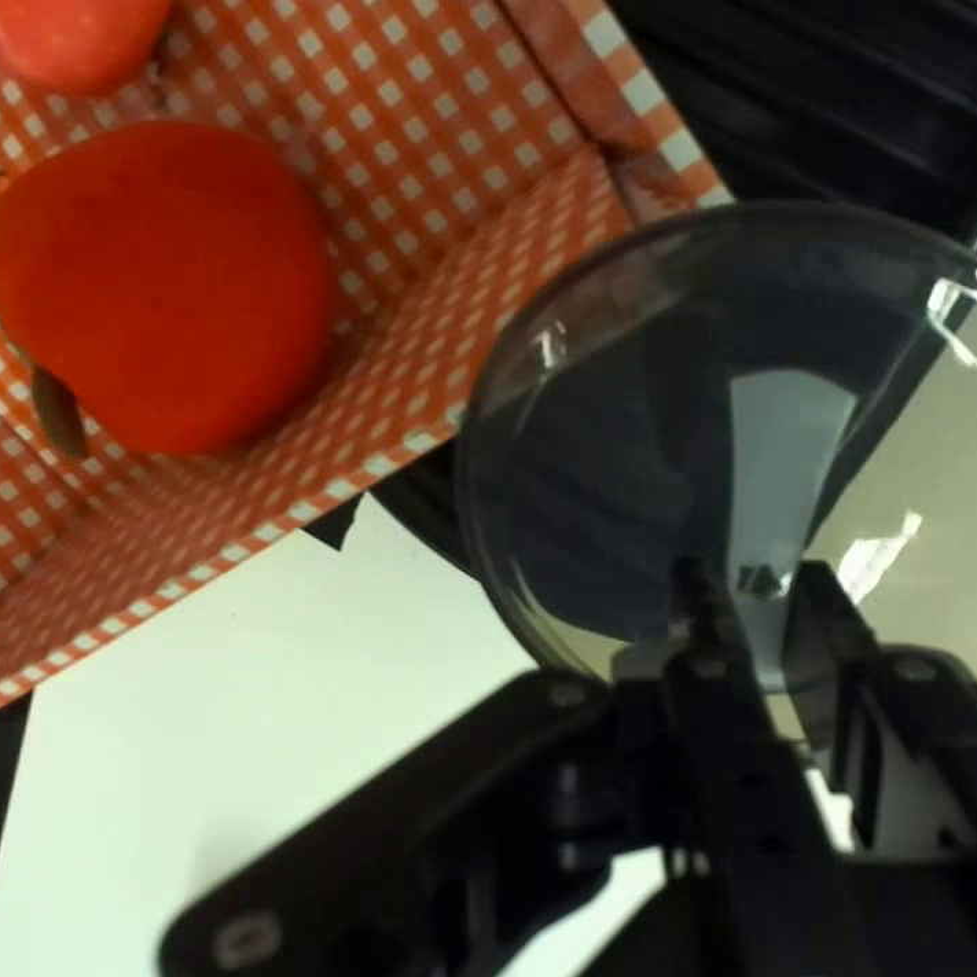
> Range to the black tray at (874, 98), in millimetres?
261
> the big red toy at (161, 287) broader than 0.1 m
No.
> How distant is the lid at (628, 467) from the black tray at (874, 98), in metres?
0.151
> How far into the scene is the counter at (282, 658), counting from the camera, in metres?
0.395
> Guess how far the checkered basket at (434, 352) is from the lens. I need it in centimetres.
21.3
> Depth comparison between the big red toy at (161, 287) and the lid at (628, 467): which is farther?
big red toy
